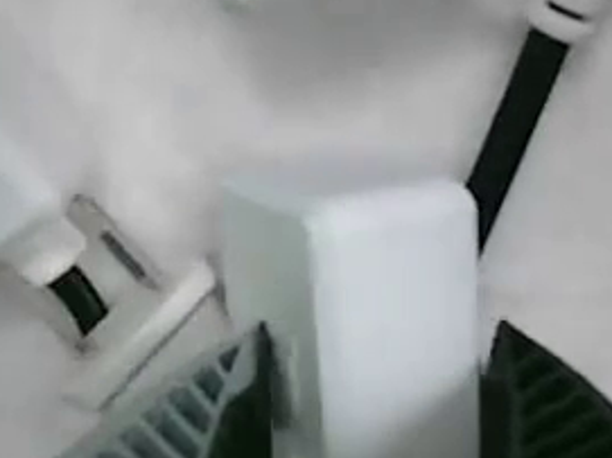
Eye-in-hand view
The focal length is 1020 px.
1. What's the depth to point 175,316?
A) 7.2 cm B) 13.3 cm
B
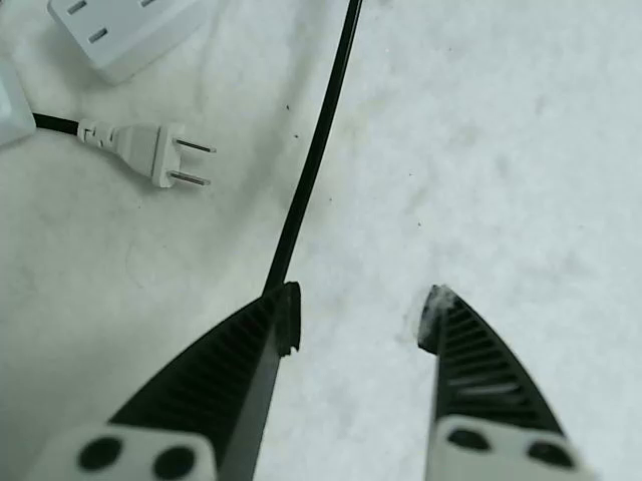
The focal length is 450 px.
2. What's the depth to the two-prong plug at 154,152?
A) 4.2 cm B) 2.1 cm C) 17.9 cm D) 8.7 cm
C
